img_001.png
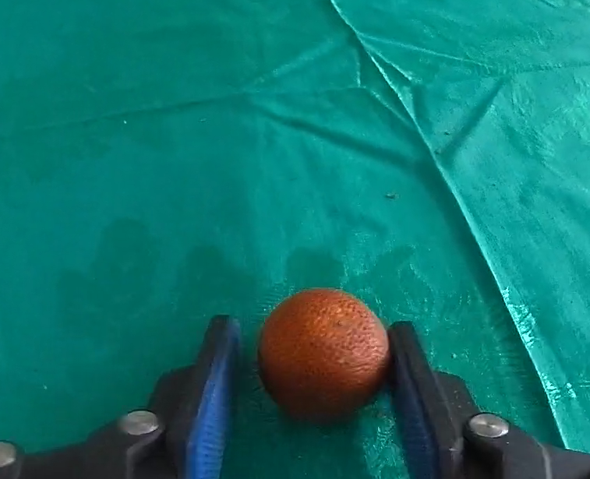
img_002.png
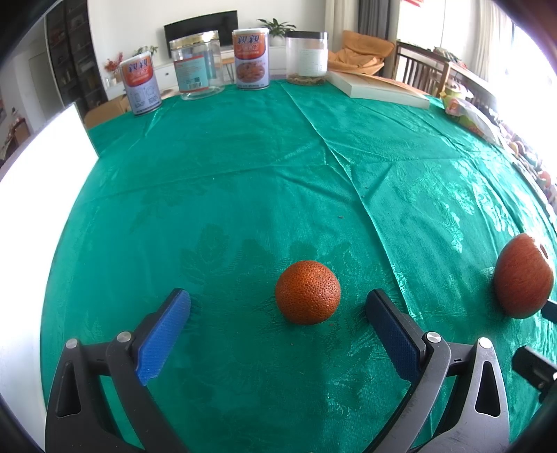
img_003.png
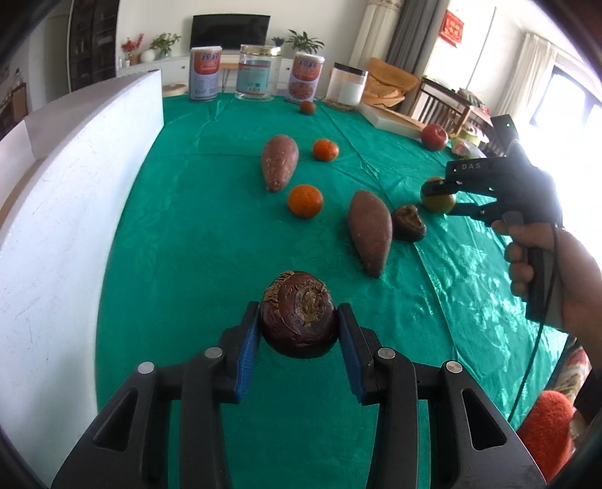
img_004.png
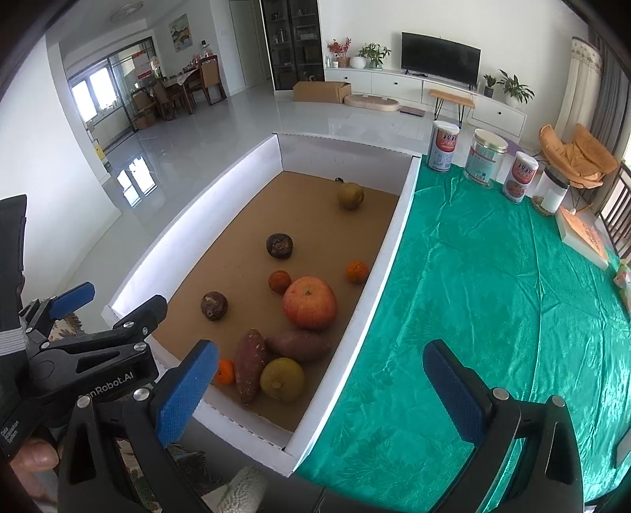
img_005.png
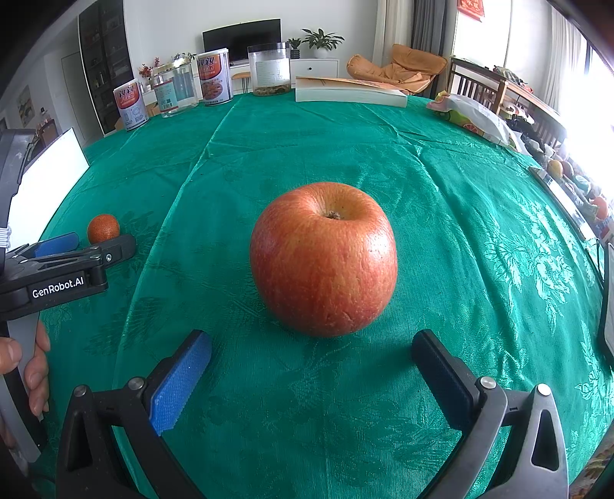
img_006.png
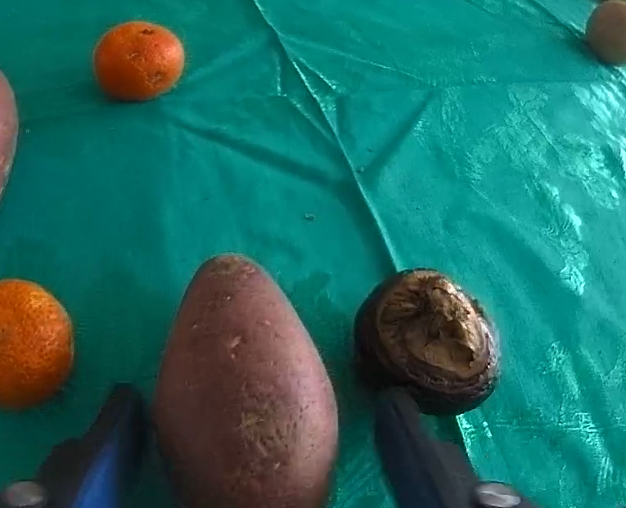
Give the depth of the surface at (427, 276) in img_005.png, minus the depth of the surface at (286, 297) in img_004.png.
-0.156 m
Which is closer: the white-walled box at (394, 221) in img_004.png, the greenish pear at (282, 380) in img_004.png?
the greenish pear
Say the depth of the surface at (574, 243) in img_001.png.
0.150 m
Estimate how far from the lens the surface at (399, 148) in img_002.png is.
0.206 m
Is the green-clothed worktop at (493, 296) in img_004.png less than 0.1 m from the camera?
no
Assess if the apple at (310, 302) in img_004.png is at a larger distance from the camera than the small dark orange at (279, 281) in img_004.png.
no
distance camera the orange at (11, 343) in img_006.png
0.098 m
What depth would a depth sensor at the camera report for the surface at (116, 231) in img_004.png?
1.402 m
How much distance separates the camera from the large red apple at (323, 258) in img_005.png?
0.076 m
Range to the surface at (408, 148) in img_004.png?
1.626 m
